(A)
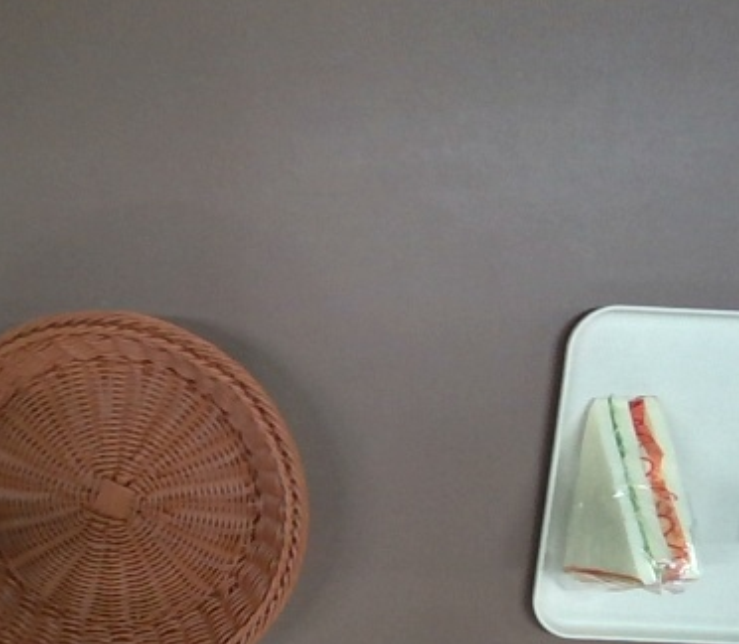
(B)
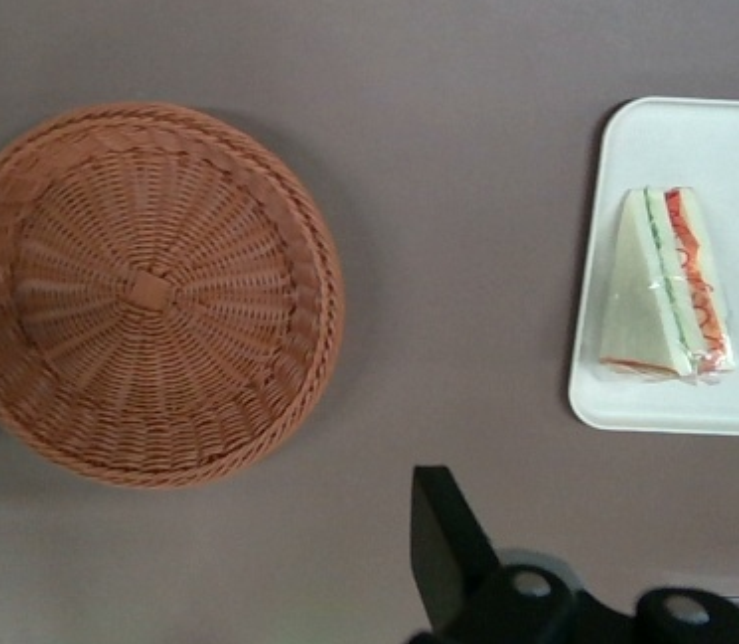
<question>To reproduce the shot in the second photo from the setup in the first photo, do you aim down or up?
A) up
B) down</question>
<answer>B)</answer>
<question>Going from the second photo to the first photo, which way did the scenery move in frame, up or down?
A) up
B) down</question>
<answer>B)</answer>
